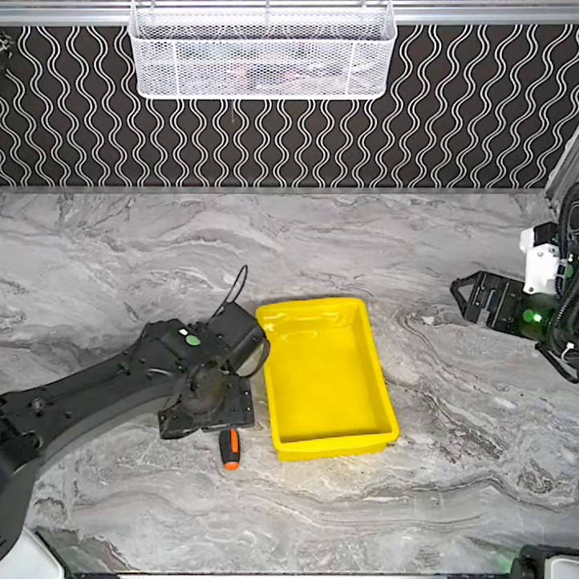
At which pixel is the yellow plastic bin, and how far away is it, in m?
(331, 394), 0.947 m
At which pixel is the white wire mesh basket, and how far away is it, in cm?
(239, 35), 60.6 cm
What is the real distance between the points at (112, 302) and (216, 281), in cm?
19.0
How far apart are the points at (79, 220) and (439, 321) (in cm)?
70.0
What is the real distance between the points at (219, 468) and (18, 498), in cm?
46.6
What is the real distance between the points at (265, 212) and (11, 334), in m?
0.520
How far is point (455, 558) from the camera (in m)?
0.805
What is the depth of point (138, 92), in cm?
93.8
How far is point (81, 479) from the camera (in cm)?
86.9
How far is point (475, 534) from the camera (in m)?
0.821
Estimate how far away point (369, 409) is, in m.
0.932
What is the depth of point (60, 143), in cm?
118.6
